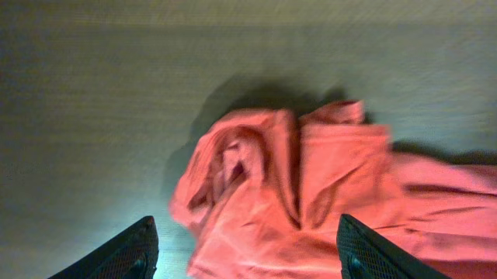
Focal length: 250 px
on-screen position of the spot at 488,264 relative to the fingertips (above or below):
below
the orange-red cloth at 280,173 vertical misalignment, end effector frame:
0.062 m down
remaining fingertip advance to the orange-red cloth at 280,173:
0.130 m
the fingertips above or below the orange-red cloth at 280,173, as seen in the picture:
below
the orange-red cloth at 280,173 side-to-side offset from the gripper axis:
0.030 m right
